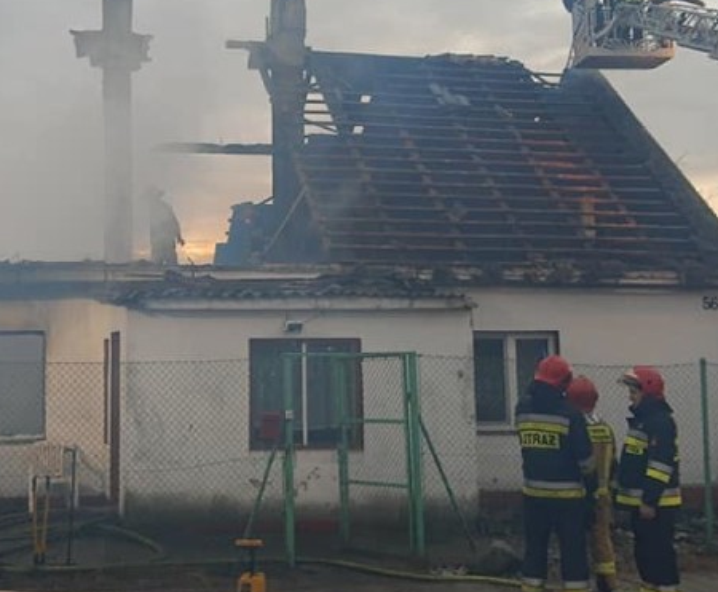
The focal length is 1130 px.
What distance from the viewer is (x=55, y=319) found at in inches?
562

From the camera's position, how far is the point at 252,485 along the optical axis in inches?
485

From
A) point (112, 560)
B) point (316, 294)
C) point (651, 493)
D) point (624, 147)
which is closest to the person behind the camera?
point (651, 493)

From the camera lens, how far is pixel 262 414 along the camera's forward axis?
1273cm

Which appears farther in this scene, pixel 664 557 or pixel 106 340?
pixel 106 340

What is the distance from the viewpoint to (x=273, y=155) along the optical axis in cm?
2009

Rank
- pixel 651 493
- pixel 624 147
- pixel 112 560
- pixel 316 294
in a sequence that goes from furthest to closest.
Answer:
pixel 624 147, pixel 316 294, pixel 112 560, pixel 651 493

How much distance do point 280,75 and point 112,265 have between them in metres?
6.90

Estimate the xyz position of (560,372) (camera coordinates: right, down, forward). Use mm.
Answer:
(1487, 562, 8430)

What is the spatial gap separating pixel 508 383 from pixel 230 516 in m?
4.41

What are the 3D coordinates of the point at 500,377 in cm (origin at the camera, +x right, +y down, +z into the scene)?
(184, 106, 1488)

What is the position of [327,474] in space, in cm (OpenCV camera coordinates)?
(-35, 199, 1263)

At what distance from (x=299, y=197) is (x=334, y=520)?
6.33 meters

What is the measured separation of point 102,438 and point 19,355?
59.9 inches

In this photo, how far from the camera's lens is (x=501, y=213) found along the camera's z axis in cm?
1628

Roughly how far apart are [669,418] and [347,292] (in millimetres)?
5125

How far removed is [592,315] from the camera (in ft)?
49.8

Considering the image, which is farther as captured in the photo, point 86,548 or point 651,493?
point 86,548

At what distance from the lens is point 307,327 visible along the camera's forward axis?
42.4 feet

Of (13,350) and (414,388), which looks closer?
(414,388)

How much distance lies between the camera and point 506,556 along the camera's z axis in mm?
10533

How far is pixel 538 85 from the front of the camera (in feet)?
66.0

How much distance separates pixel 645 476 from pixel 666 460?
19 cm
